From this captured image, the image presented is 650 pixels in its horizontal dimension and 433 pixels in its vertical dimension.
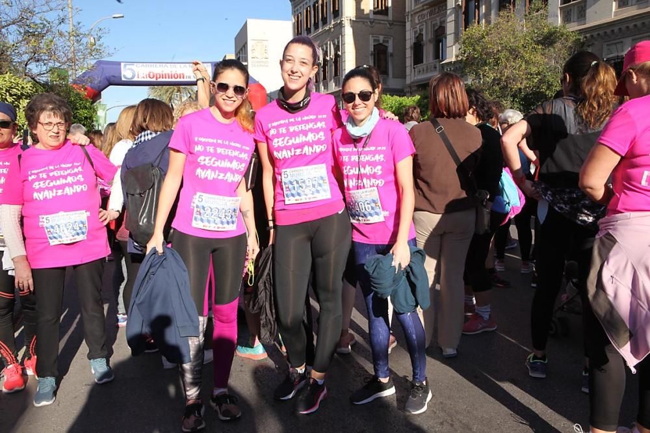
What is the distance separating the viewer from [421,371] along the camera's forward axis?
322cm

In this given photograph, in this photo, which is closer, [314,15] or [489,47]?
[489,47]

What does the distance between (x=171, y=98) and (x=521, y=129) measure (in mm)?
39466

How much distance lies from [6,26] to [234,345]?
400 inches

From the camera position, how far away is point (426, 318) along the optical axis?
388 centimetres

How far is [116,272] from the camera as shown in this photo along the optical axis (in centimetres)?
502

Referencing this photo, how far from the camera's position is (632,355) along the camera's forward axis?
2.21 metres

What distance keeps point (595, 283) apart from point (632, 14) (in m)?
17.9

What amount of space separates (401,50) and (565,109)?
115 feet

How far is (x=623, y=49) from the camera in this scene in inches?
675

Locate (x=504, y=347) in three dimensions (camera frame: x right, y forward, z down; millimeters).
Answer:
(1440, 4148, 1054)

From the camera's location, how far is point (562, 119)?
312cm

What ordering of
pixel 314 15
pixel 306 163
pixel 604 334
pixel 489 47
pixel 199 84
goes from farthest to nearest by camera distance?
1. pixel 314 15
2. pixel 489 47
3. pixel 199 84
4. pixel 306 163
5. pixel 604 334

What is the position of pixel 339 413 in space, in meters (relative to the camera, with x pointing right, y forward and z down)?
(0.09, 3.21, 1.23)

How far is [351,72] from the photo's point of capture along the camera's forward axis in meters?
3.10

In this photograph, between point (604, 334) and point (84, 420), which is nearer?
point (604, 334)

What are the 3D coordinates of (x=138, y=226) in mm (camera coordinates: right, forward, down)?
(-1175, 3242, 63)

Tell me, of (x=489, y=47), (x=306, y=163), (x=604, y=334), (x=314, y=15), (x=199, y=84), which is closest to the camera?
(x=604, y=334)

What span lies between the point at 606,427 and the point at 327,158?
198cm

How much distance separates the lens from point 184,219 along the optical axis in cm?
294

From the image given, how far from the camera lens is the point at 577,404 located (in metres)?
3.19

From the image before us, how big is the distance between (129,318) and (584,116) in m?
2.86

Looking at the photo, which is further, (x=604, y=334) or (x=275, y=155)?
(x=275, y=155)
